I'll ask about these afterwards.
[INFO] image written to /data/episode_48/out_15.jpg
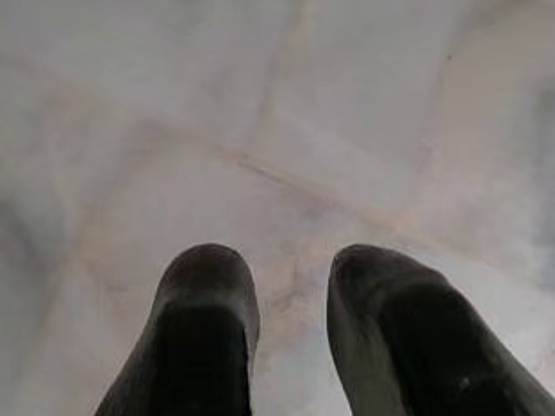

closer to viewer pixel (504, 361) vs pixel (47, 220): pixel (504, 361)
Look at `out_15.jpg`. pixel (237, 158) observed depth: 67.8 cm
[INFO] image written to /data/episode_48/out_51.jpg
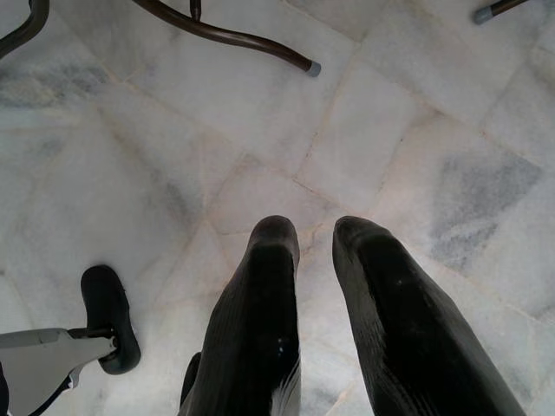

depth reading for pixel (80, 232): 65.9 cm
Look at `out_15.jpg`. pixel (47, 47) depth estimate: 70.4 cm
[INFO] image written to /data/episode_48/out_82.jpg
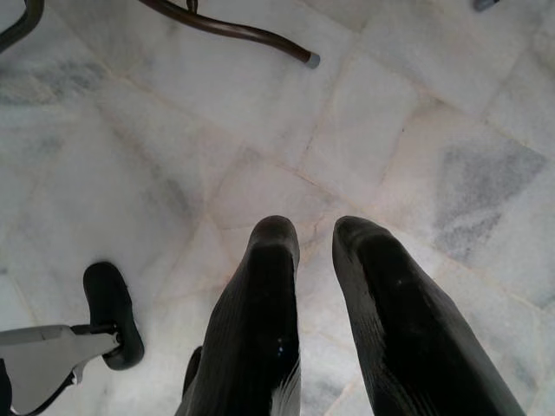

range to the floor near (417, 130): 66.4 cm
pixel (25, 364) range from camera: 38.5 cm
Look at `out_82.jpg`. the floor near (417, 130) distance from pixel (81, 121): 64.9 cm
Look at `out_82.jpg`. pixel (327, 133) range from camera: 66.5 cm
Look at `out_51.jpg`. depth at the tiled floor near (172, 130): 67.3 cm
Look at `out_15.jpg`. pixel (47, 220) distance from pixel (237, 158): 18.9 cm
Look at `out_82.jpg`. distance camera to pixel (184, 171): 66.4 cm
